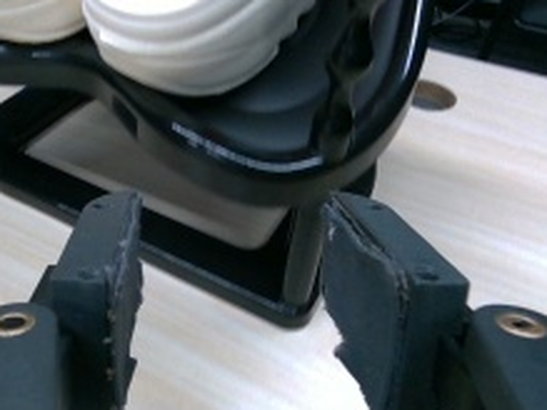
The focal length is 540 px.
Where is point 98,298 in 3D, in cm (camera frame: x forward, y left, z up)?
(7.0, 2.3, -1.3)

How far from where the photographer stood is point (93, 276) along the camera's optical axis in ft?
0.233

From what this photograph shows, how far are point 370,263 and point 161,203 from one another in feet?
0.886

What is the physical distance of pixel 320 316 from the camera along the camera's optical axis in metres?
0.293

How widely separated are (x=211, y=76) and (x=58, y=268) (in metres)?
0.163

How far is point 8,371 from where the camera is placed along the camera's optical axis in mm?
57

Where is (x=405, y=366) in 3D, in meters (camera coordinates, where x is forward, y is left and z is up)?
(0.078, -0.018, -0.022)

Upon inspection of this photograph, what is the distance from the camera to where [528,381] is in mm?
63

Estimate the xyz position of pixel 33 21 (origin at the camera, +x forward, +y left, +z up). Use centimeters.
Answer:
(23.5, 11.1, 8.5)

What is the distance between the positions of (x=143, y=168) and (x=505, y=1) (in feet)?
3.725

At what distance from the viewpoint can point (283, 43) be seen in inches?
9.85

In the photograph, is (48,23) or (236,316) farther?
(236,316)

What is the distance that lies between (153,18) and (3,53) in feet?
0.335

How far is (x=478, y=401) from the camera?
0.231 ft

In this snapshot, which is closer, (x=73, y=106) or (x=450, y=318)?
(x=450, y=318)

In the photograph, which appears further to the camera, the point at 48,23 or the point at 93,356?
the point at 48,23

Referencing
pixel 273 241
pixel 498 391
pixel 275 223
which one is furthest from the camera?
pixel 275 223

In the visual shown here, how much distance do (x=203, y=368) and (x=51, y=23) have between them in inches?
7.05

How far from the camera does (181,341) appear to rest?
0.270m

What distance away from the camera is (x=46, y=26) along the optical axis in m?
0.239

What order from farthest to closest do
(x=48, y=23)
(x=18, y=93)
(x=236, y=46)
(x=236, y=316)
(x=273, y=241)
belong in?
(x=18, y=93) > (x=273, y=241) > (x=236, y=316) > (x=48, y=23) > (x=236, y=46)

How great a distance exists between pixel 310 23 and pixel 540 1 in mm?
1183

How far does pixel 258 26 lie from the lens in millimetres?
215
